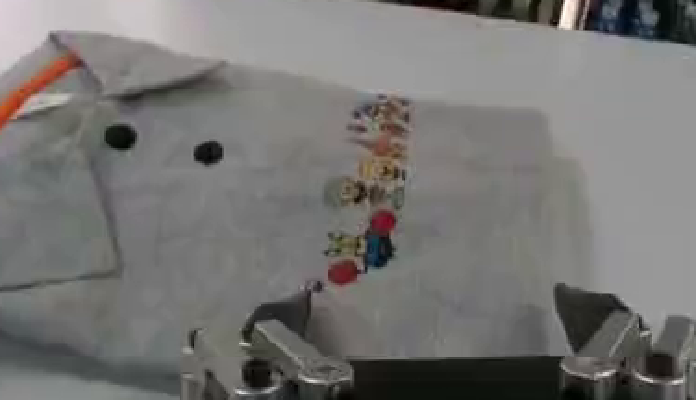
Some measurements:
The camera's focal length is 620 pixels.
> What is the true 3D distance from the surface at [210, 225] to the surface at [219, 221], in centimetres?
Looks like 0.4 centimetres.
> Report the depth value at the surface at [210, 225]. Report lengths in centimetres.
Around 26.5 centimetres.
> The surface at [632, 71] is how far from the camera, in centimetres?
44.4 centimetres or so.
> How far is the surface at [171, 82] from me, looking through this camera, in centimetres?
32.6 centimetres.
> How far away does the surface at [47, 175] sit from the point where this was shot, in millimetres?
Close to 269 millimetres.
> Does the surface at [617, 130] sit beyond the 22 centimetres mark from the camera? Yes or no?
Yes.
